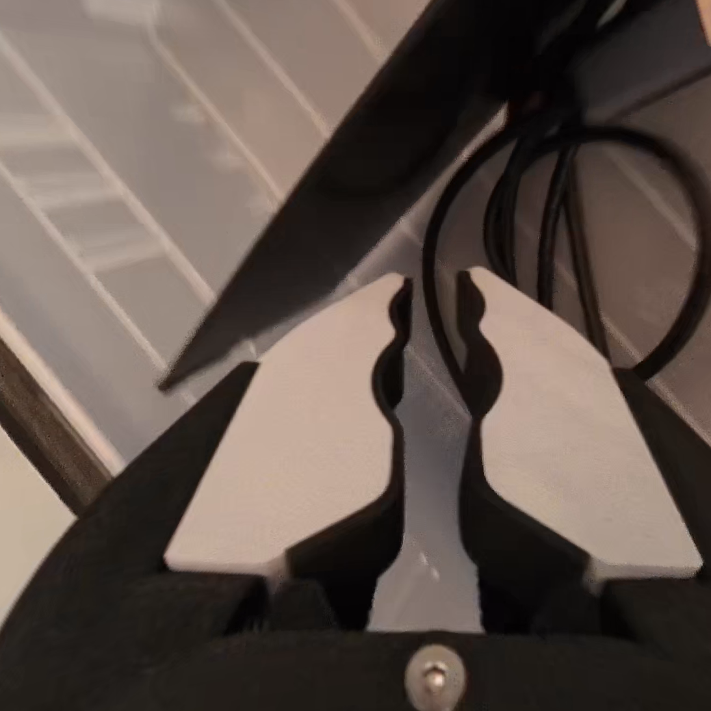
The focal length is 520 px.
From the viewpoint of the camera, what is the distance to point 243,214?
0.204 meters

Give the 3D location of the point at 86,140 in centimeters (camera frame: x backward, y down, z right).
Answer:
(-18.5, -7.3, -8.7)

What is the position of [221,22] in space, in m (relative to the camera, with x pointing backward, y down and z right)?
(-0.195, -0.124, -0.048)

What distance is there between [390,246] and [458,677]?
15.7cm

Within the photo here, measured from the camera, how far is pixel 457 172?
0.493 feet

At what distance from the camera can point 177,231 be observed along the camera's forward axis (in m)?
0.186

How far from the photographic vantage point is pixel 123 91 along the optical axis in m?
0.204

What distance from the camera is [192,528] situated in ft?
0.239

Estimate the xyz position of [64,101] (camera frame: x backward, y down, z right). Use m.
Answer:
(-0.188, -0.086, -0.095)

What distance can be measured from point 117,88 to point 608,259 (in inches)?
7.31

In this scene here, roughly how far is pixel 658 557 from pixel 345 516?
0.039 metres

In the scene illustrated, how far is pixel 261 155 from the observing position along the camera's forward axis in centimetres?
21.0

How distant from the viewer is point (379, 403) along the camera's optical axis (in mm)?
87

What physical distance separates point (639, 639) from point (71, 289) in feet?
0.523

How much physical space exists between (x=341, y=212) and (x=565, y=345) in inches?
2.50

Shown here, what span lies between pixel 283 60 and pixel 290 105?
0.050ft

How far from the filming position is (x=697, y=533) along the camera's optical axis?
0.063 m

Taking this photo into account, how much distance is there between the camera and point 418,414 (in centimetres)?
20.3
